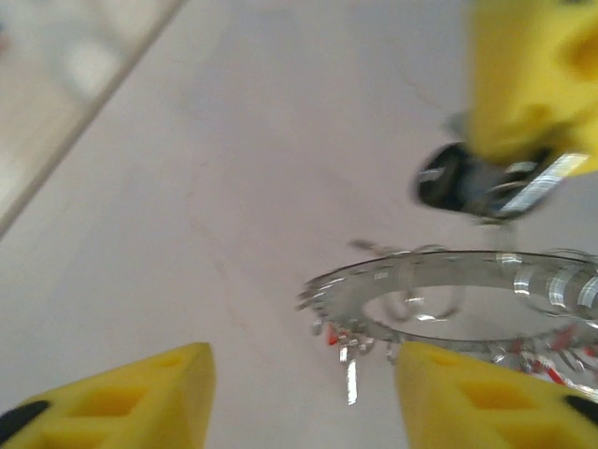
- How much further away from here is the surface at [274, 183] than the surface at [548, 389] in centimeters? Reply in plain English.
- Something like 29.5 cm.
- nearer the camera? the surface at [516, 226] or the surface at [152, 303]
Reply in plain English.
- The surface at [516, 226] sits closer.
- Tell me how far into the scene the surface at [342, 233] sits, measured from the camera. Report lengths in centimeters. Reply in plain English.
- Around 31.2 cm.
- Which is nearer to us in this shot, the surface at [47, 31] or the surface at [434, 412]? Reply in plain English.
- It's the surface at [434, 412].
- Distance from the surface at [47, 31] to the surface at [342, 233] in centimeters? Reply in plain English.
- 47.3 cm or so.
